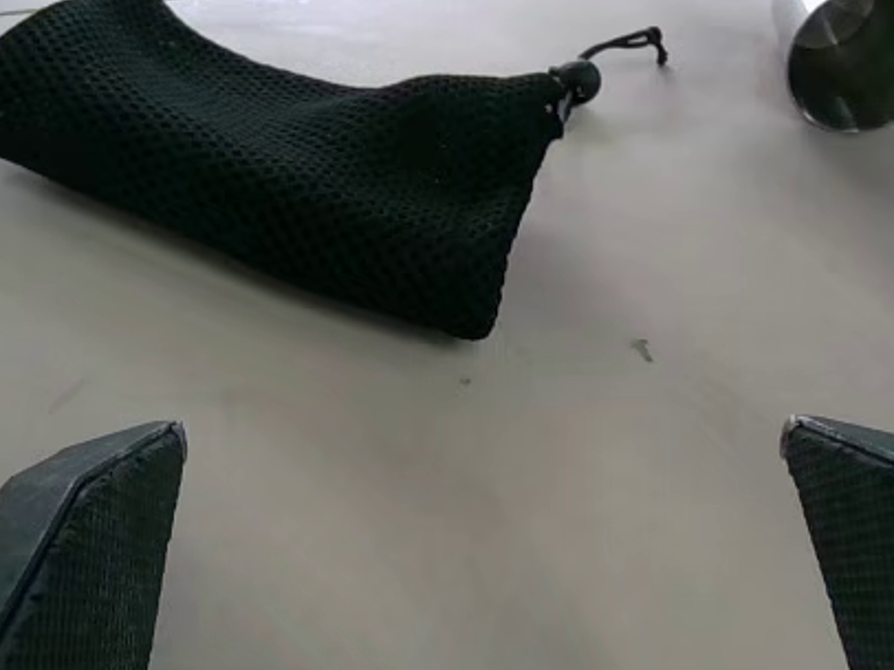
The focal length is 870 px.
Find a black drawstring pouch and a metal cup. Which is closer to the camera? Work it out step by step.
Black drawstring pouch: at (379, 201), depth ~ 20.7 cm
Metal cup: at (868, 38), depth ~ 34.2 cm
Depths: 20.7 < 34.2
Closer: black drawstring pouch
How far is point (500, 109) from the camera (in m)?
0.224
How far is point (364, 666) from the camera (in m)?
0.144
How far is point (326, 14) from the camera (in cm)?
32.3
